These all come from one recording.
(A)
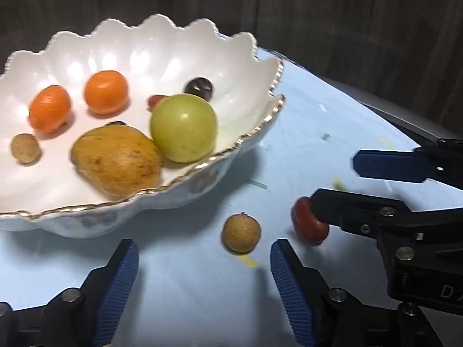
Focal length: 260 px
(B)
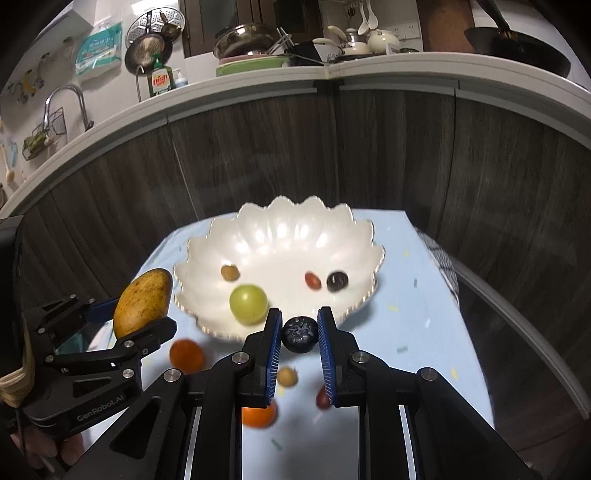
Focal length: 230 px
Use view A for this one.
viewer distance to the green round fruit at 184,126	16 cm
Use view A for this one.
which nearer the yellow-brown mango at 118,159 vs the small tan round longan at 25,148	the yellow-brown mango
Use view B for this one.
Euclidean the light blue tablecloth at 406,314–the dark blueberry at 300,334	21 cm
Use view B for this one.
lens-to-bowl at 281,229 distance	40 cm
